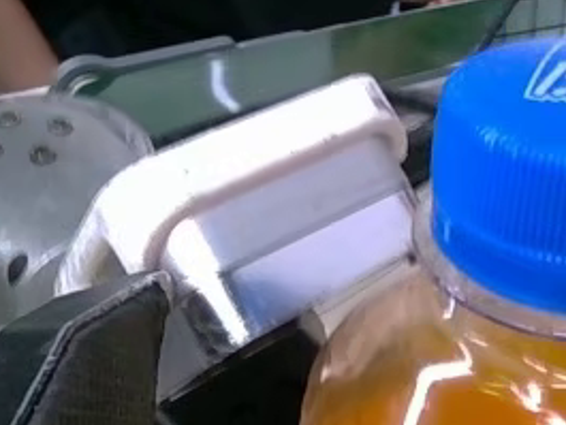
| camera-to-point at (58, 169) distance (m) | 0.197 |
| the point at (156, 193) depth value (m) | 0.109 |
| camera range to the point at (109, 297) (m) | 0.087 |
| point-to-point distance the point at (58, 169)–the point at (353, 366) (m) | 0.124 |
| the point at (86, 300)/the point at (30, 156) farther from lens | point at (30, 156) |
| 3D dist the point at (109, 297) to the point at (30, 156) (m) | 0.123 |
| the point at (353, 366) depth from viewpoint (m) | 0.090 |
